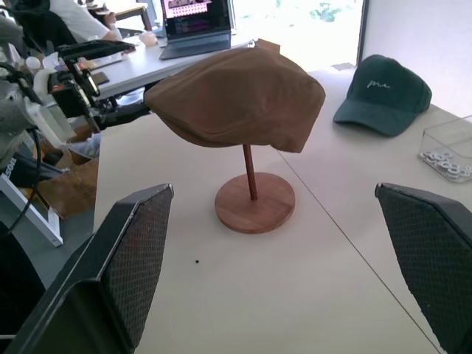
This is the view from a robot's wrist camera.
what is distance of the soft brown suede-like cap at 249,96 to the camera
Measure in centimetres. -> Depth: 35.0 cm.
what is distance of the dark green baseball cap at 372,94 to the camera
Measure in centimetres. -> Depth: 67.5 cm.
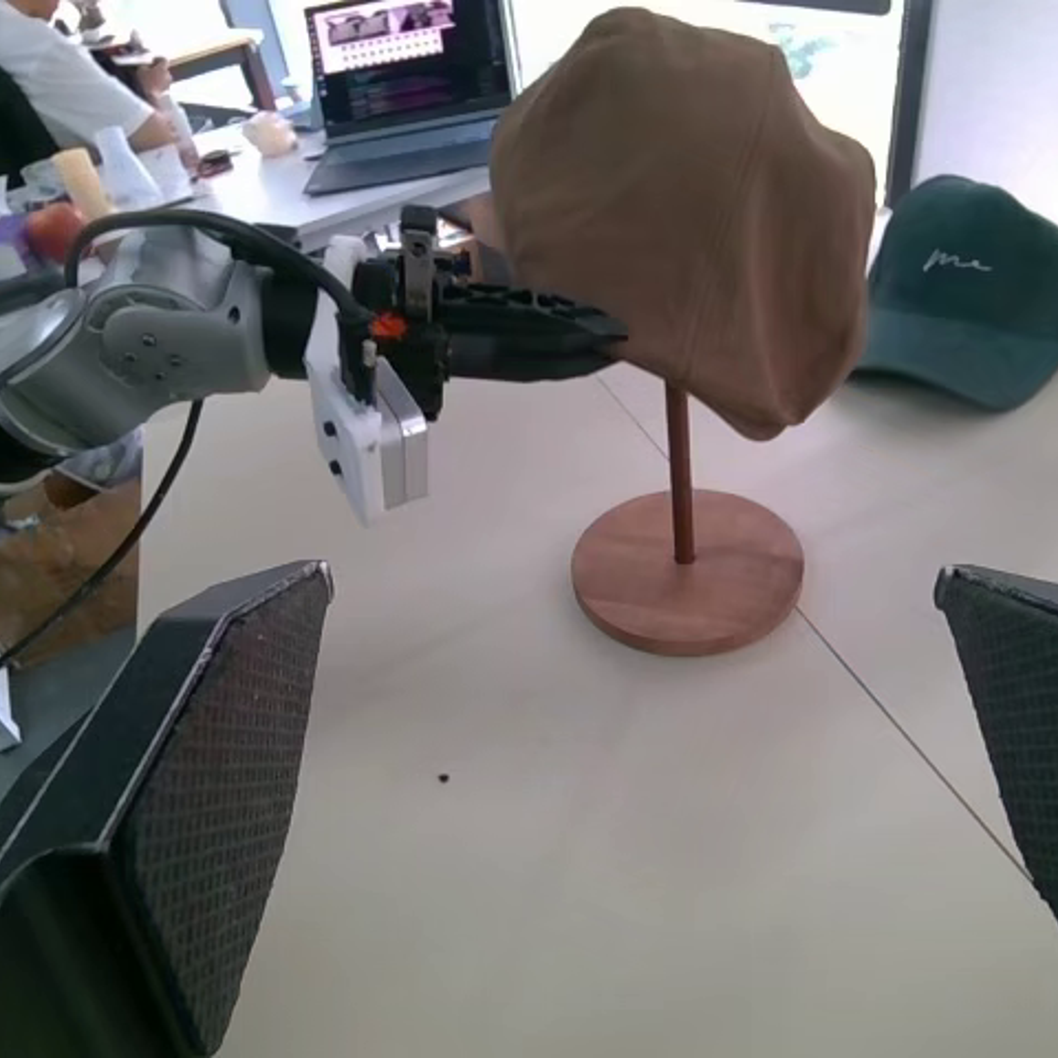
what is distance of the soft brown suede-like cap at 671,188 to the camera
Measure in centimetres. -> Depth: 36.4 cm.
what is distance of the dark green baseball cap at 959,276 to the camera
Measure in centimetres. -> Depth: 68.2 cm.
